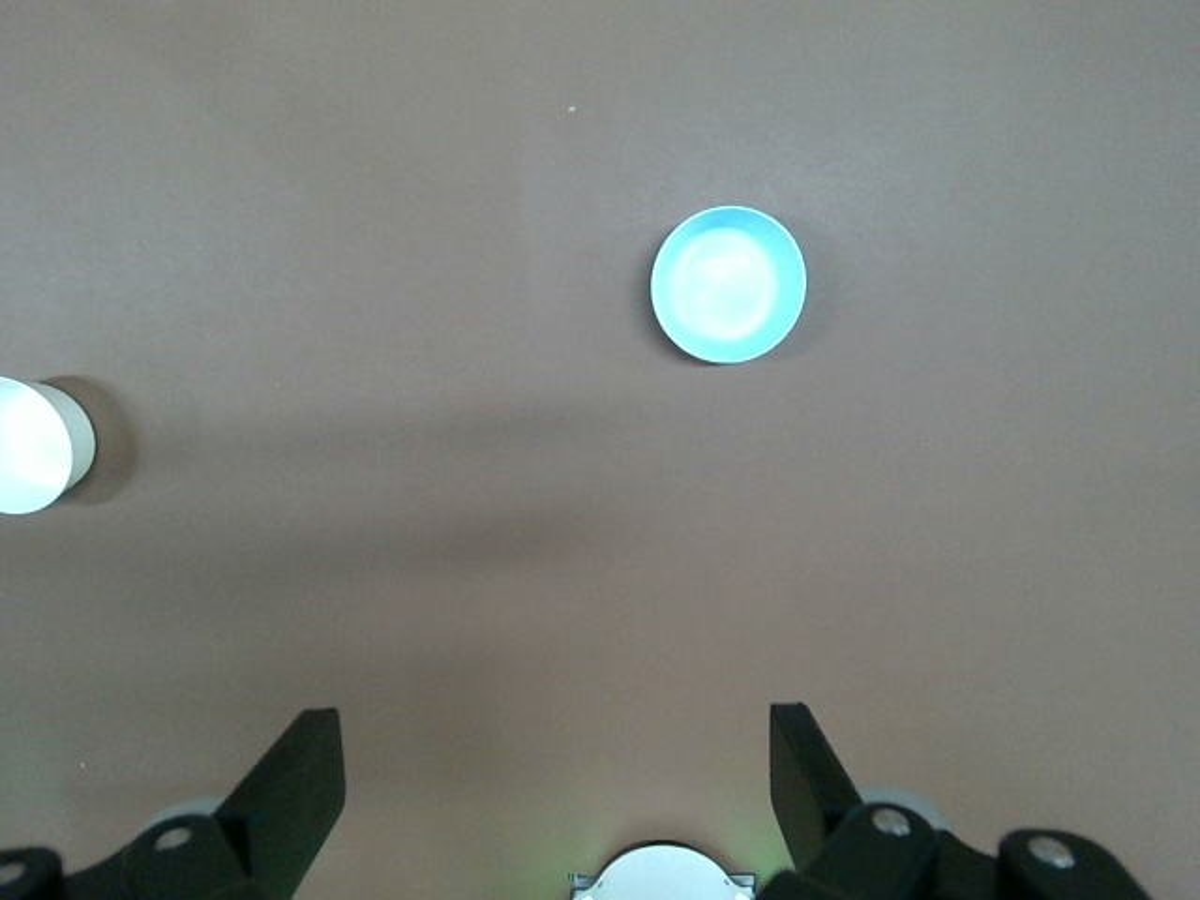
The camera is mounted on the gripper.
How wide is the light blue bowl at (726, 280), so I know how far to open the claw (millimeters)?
about 123 millimeters

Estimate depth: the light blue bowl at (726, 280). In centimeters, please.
about 60.3 centimeters

